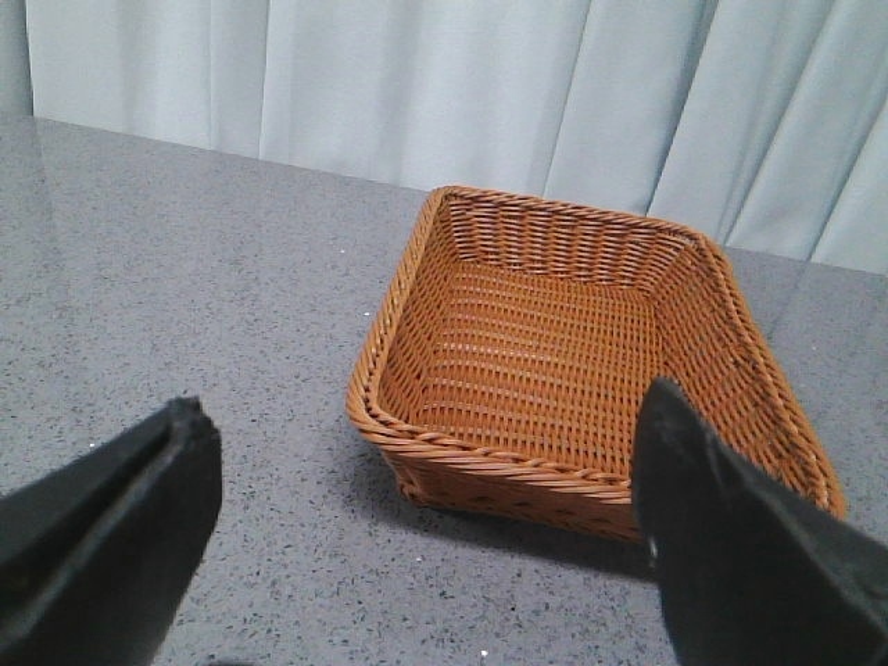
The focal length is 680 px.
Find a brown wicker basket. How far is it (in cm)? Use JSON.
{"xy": [555, 346], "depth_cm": 50.2}
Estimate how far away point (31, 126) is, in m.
0.737
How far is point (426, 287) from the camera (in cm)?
48.9
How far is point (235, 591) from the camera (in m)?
0.306
